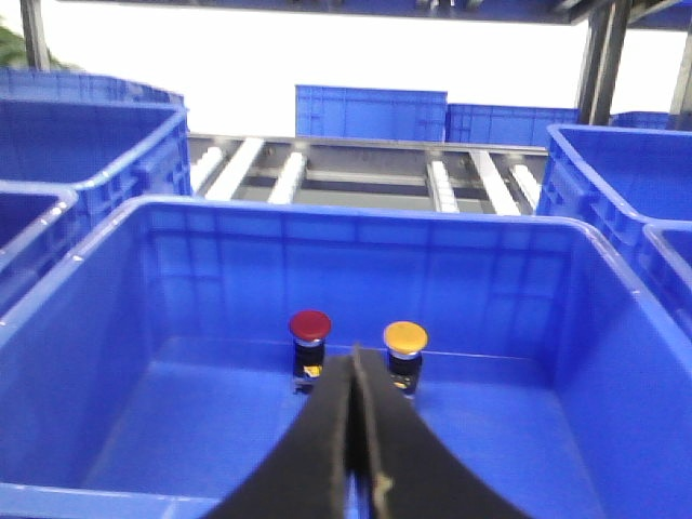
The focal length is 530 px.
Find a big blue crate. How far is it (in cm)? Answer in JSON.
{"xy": [328, 110], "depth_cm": 151.7}
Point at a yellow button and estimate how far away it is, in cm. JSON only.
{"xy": [404, 335], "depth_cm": 46.9}
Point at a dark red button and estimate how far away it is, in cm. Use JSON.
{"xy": [310, 324], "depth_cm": 48.4}
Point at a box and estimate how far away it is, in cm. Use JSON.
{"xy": [82, 161], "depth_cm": 84.7}
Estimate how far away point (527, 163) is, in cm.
113.4
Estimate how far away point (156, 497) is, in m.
0.23
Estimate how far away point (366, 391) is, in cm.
9.3
